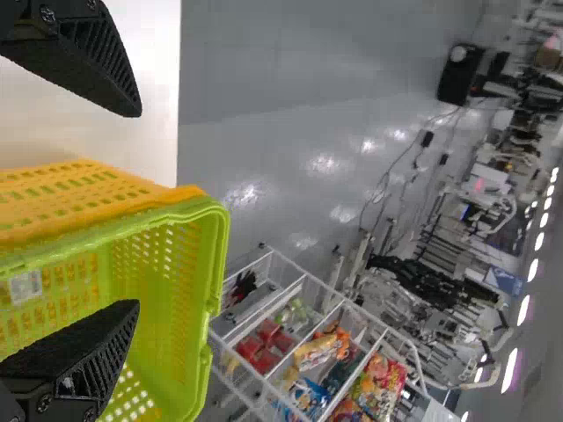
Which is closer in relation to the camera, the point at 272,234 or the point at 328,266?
the point at 272,234

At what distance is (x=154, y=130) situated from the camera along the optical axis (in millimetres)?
481

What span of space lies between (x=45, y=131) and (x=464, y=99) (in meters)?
4.117

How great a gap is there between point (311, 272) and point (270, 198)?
136.7cm

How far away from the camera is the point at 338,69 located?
2104 millimetres

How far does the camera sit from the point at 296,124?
2.023 metres

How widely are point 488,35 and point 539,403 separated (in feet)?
16.937

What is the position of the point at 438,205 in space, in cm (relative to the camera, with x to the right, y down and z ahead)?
(339.6, -5.1, 741.7)

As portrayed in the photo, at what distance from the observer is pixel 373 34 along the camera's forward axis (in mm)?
2246

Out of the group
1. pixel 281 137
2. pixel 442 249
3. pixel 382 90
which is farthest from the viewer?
pixel 442 249

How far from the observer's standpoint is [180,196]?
0.999ft

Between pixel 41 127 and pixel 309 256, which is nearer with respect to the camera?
pixel 41 127

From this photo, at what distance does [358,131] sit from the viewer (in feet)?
8.913

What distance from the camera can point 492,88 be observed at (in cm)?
363.8

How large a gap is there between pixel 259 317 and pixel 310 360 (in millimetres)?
346

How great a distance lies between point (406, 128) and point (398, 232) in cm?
230.7

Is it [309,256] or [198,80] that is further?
[309,256]

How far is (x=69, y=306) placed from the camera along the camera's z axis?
18.35 inches

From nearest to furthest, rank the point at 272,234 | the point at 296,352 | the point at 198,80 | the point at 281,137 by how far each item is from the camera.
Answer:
the point at 198,80, the point at 296,352, the point at 281,137, the point at 272,234

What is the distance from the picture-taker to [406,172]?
436.7 centimetres

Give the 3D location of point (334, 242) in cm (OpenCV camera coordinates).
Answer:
(52.9, 34.0, 340.2)

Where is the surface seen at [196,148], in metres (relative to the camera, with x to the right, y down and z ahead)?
(-0.367, -0.260, 1.506)

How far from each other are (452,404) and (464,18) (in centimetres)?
969.3
